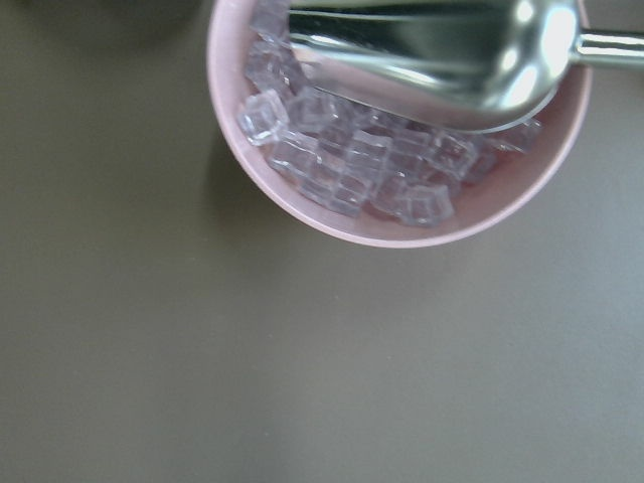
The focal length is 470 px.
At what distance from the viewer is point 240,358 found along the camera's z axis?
329 millimetres

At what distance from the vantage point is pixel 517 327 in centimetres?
33.7

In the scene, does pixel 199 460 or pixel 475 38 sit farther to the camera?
pixel 199 460

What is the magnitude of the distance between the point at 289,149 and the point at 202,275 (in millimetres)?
113

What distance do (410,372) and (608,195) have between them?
0.195m

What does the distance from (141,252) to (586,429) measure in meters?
0.345

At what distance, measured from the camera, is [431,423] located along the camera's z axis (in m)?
0.333

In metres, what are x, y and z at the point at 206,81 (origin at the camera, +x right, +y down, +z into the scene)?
(-0.083, -0.113, 0.331)

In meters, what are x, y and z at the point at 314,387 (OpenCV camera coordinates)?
(-0.006, 0.105, 0.331)

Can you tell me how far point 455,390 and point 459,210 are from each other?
0.137 metres

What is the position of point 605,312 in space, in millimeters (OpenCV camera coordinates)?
(206, 53, 339)

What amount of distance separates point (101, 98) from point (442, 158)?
0.239 m

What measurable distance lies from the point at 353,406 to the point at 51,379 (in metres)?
0.212

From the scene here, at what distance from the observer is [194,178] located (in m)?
0.330

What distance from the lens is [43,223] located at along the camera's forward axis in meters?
0.326

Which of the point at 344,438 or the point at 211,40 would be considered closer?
the point at 211,40

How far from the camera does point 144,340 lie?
32.7cm

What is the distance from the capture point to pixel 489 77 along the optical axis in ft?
0.777

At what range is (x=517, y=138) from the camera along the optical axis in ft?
0.918

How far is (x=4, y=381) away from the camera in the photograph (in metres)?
0.323
